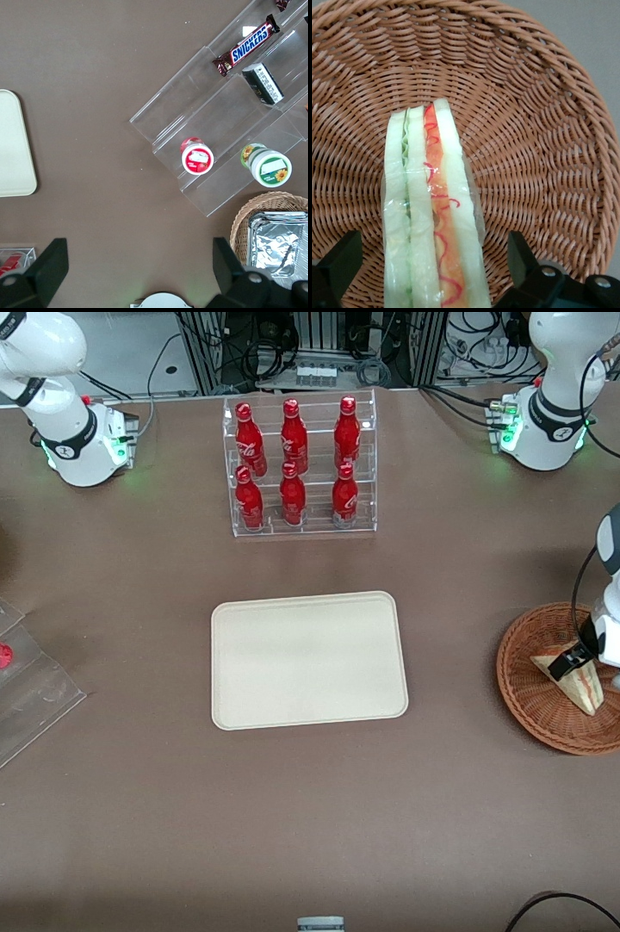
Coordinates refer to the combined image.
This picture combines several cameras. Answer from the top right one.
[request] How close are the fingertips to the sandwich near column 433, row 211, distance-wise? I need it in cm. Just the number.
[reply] 4.0
